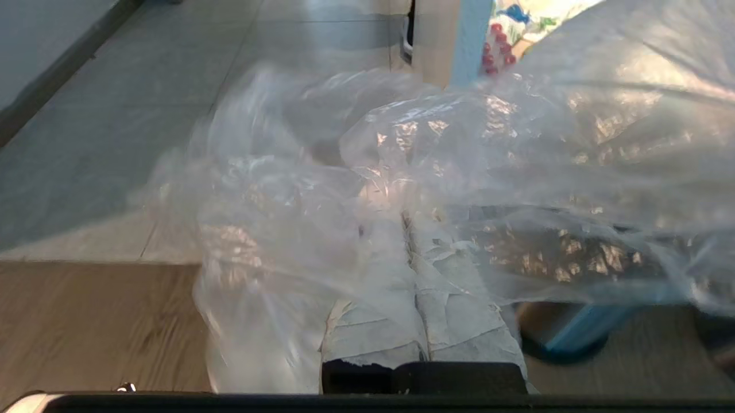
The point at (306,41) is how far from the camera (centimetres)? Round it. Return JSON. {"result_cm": 157}
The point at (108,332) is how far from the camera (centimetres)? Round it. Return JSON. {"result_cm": 78}
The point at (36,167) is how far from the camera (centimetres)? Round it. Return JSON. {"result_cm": 111}
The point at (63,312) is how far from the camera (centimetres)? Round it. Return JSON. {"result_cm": 81}
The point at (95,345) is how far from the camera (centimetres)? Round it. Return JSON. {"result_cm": 77}
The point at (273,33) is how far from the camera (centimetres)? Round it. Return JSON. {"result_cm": 161}
